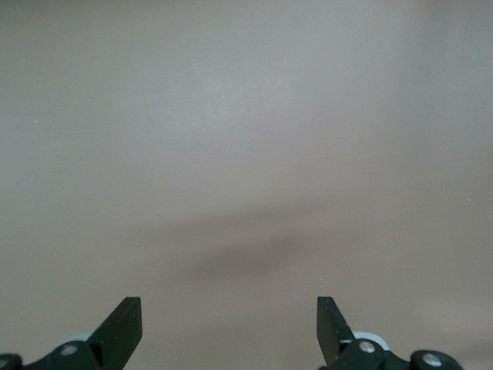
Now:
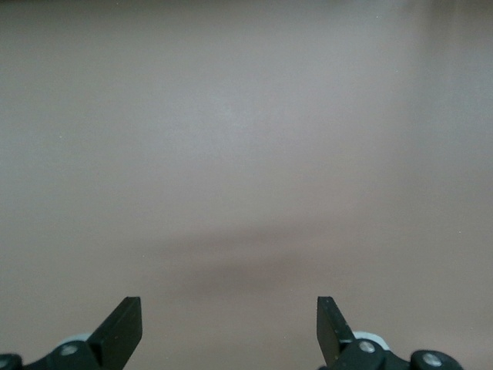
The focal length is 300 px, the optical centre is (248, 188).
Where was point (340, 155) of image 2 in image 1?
[340, 124]
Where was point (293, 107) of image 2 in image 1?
[286, 74]
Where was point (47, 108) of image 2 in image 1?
[18, 90]
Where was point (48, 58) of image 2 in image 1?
[12, 33]
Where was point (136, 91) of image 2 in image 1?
[114, 66]
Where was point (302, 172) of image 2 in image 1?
[299, 145]
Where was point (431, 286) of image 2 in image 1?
[440, 257]
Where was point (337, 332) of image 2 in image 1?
on the gripper
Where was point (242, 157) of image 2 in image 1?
[233, 132]
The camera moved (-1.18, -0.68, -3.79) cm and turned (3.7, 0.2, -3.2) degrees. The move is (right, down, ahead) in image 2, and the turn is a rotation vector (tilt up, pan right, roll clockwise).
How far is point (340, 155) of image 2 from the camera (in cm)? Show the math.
In image 1: (340, 124)
Lens distortion: small
Corrected for the turn = (340, 124) rotated by (-3.7, -0.2, 3.2) degrees = (341, 149)
Shift in y = 149 - 155 = -6 px, too small to triangulate
Depth: about 61.2 cm
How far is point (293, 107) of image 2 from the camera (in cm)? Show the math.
In image 1: (286, 74)
Lens distortion: small
Corrected for the turn = (286, 74) rotated by (-3.7, -0.2, 3.2) degrees = (290, 98)
Shift in y = 98 - 107 = -9 px, too small to triangulate
Depth: about 59.8 cm
